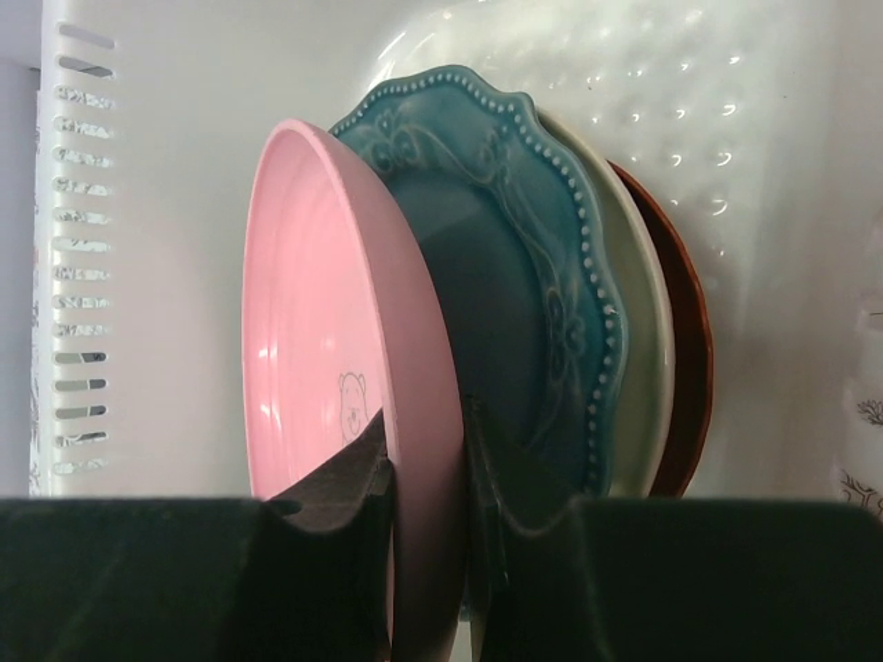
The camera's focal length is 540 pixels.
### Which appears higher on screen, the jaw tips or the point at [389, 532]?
The jaw tips

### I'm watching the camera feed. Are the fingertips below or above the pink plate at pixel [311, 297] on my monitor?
Below

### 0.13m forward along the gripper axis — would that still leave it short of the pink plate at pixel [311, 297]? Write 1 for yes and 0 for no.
0

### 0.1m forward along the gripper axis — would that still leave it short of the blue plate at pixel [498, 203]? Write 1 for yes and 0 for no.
0

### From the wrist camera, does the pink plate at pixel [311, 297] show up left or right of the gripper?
Left

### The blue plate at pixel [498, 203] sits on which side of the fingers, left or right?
Right

